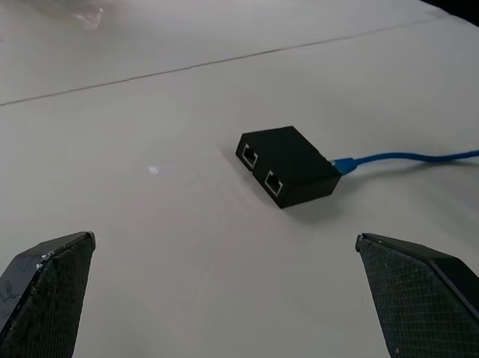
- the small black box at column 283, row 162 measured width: 6.1 cm
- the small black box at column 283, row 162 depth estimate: 23.7 cm
